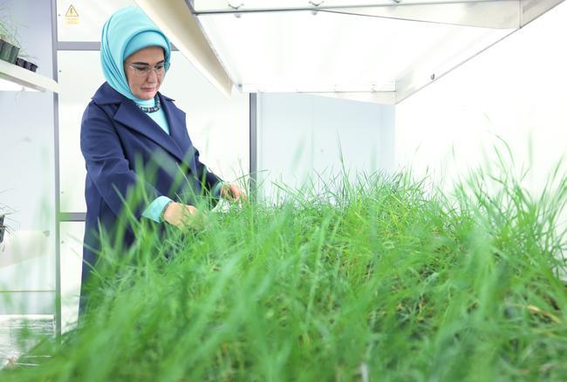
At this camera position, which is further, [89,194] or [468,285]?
[89,194]

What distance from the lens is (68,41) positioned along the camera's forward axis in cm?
238

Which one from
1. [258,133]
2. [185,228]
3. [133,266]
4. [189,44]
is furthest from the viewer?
[258,133]

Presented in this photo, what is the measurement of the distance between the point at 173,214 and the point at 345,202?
0.65 ft

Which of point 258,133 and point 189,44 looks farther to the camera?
point 258,133

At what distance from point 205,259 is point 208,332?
121 millimetres

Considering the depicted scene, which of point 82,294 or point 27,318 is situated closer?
point 27,318

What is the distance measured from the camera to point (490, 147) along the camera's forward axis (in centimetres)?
62

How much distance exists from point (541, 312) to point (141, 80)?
0.91 meters

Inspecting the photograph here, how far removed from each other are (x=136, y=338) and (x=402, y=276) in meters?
0.15

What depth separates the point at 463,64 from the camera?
75 centimetres

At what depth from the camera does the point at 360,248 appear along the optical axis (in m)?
0.32

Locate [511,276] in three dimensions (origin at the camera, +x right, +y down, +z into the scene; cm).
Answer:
(13, 5, 26)

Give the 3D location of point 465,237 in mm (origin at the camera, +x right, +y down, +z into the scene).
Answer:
(128, 33, 330)

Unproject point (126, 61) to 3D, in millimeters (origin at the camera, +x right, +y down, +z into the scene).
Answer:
(-335, -277, 1003)

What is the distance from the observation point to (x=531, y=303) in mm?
255

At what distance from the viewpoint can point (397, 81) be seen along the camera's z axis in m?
1.22

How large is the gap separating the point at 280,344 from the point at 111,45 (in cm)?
97

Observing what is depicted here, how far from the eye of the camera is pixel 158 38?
99cm

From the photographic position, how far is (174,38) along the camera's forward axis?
0.73 metres

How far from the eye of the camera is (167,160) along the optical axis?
0.86 m

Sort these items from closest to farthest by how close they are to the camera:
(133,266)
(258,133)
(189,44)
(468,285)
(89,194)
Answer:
(468,285) < (133,266) < (189,44) < (89,194) < (258,133)

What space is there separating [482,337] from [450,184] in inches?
23.2
